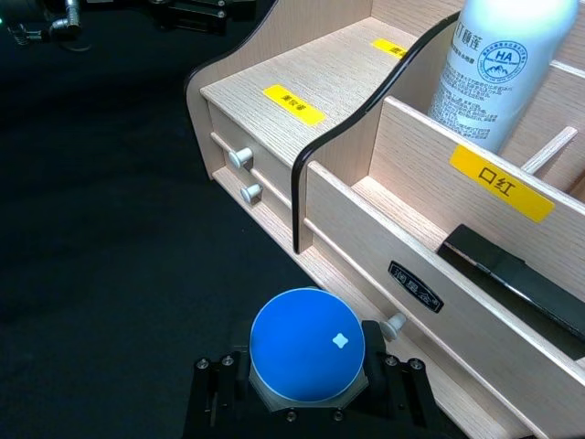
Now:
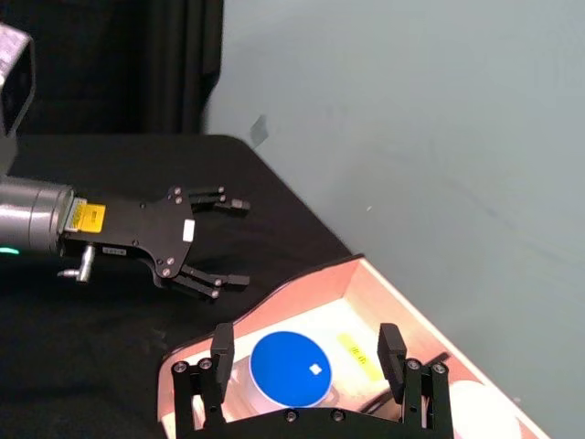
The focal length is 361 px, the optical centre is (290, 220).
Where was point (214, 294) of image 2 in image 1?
[220, 14]
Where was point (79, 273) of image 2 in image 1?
[67, 21]
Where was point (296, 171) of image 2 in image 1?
out of view
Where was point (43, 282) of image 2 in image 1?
[64, 105]
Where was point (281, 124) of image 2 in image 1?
out of view
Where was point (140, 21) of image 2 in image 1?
out of view
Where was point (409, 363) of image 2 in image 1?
on the gripper
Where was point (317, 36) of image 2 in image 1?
out of view
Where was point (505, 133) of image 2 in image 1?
out of view
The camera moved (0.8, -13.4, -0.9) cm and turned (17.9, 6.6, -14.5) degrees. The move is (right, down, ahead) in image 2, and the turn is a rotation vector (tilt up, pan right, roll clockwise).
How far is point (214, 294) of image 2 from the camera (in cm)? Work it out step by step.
Same point in image 1: (220, 14)
Lens distortion: small
With the camera's turn undone = (220, 14) rotated by (-17.9, -6.6, 14.5) degrees = (223, 127)
Shift in y = 127 - 294 = -167 px
Pixels from centre = 127 - 220 = -93 px
Depth = (focal length * move down - pixels from centre * move ahead) / shift = (361 * (-13.4) - (-93) * (-0.9)) / (-167) = (-4837.4 - 83.7) / (-167) = -4921.1 / (-167) = 29.5 cm
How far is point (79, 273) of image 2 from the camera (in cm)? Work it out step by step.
Same point in image 1: (67, 21)
Lens distortion: small
With the camera's turn undone = (67, 21) rotated by (-17.9, -6.6, 14.5) degrees = (82, 92)
Shift in y = 92 - 273 = -181 px
Pixels from centre = 92 - 220 = -128 px
Depth = (focal length * move down - pixels from centre * move ahead) / shift = (361 * (-13.4) - (-128) * (-0.9)) / (-181) = (-4837.4 - 115.2) / (-181) = -4952.6 / (-181) = 27.4 cm
